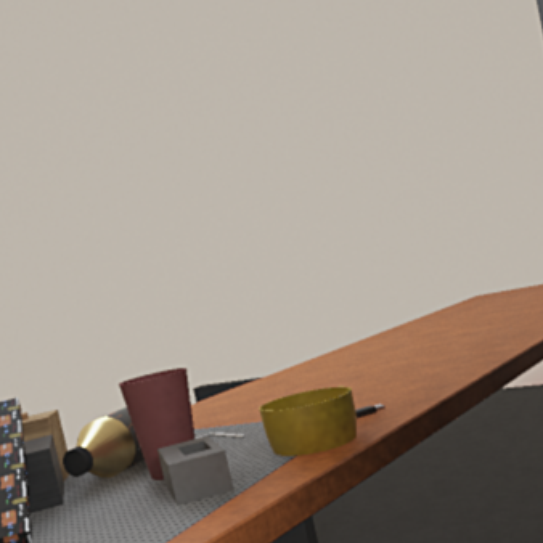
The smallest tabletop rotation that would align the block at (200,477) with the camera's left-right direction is 75 degrees.
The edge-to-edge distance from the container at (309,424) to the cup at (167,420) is 7.0cm.
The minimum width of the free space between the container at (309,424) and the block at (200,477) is 6.0cm.
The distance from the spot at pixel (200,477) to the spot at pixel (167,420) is 11.4cm.
